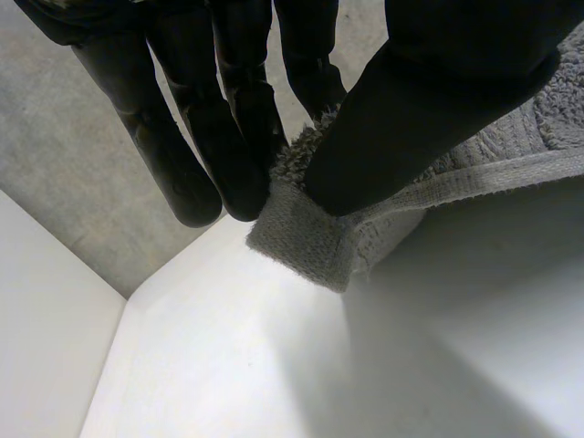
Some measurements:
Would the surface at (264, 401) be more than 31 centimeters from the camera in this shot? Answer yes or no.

No.

